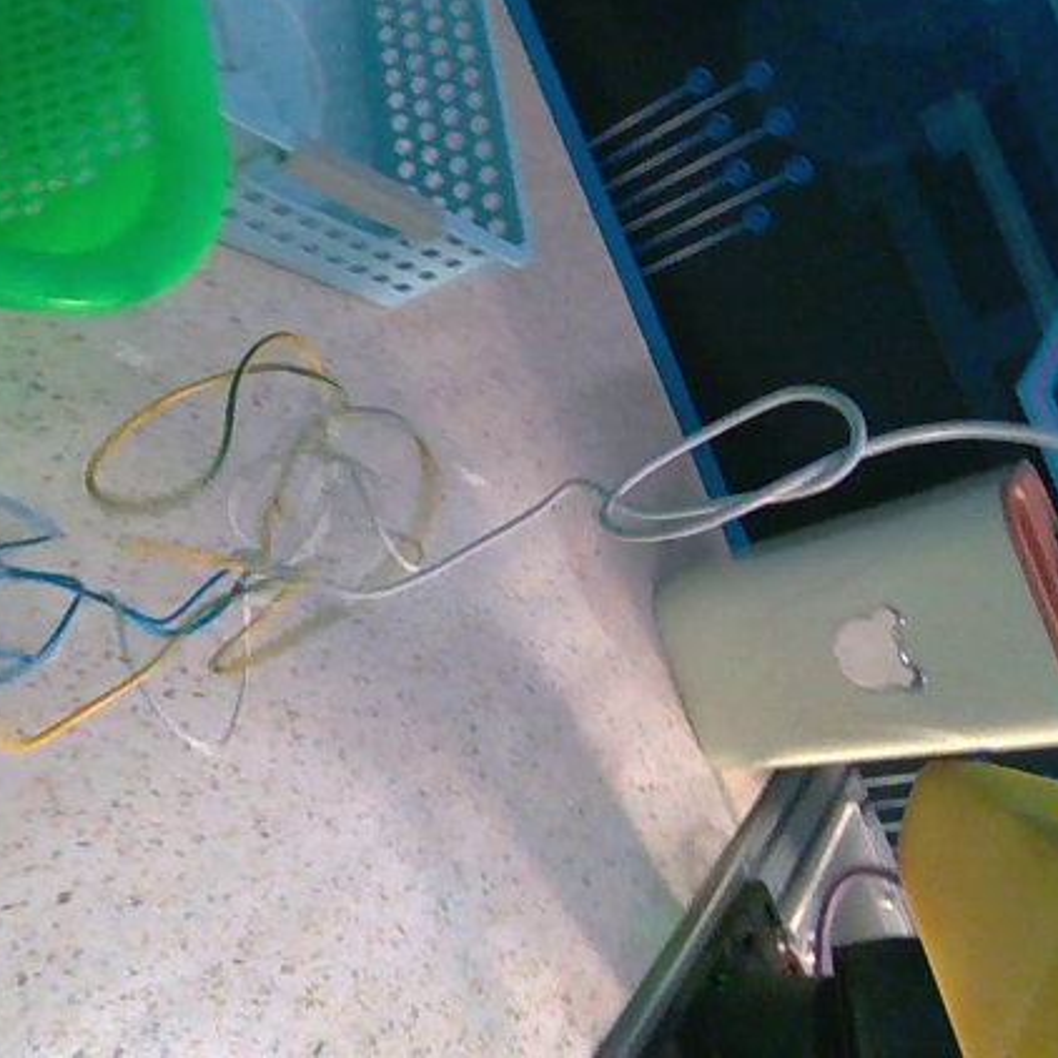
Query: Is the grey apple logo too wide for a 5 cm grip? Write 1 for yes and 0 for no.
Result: 0
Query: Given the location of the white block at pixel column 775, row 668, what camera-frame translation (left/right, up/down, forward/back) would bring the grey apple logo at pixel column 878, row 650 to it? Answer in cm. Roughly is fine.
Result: left by 4, down by 2 and forward by 4
